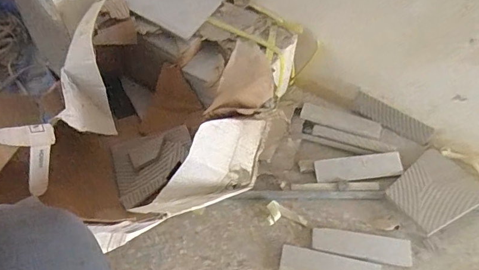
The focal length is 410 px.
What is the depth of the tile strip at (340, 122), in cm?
78.7
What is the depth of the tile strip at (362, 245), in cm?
64.3
